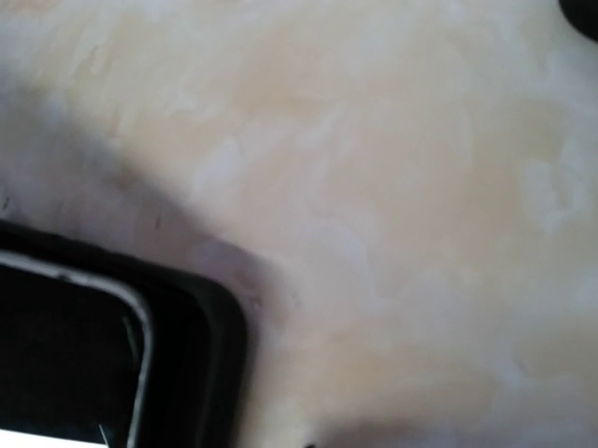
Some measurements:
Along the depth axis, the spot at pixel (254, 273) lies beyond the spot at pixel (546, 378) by 28 millimetres.
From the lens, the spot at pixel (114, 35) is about 149 millimetres away.
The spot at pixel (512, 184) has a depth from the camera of 92 millimetres.
